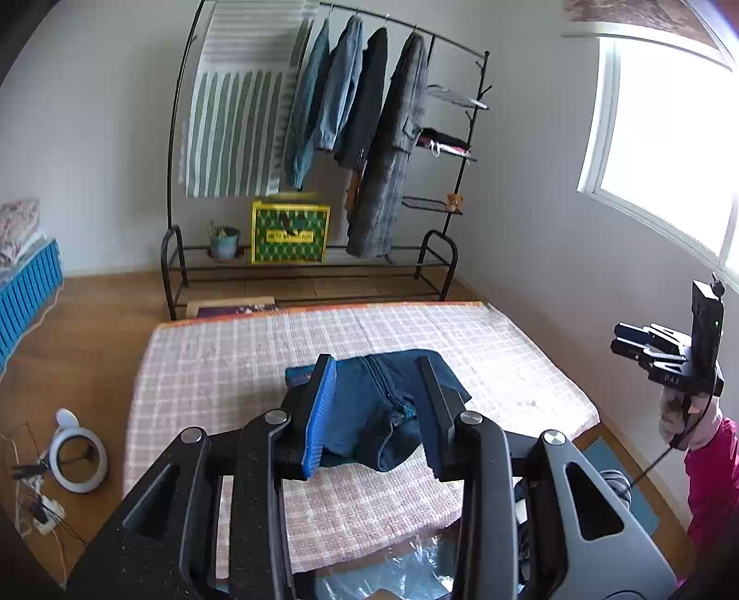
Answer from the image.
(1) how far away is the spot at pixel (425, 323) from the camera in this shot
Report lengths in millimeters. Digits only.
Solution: 894
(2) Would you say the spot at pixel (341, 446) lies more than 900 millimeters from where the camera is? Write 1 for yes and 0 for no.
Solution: 0
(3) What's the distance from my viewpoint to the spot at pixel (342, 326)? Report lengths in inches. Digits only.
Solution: 31.5
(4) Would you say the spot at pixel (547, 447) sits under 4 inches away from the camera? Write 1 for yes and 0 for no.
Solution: 1
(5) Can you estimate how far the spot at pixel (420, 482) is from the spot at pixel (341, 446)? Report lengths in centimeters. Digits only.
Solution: 16.5
